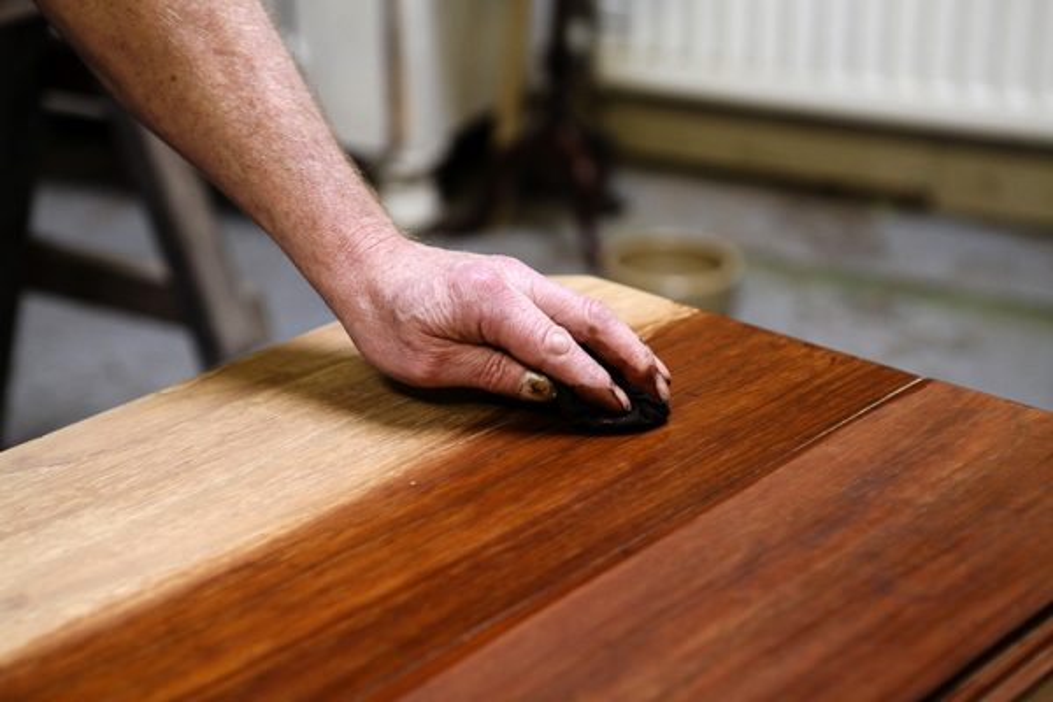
distance from camera to the tan plastic container? Report lengths in metres. No need to be exact.

3.5 m

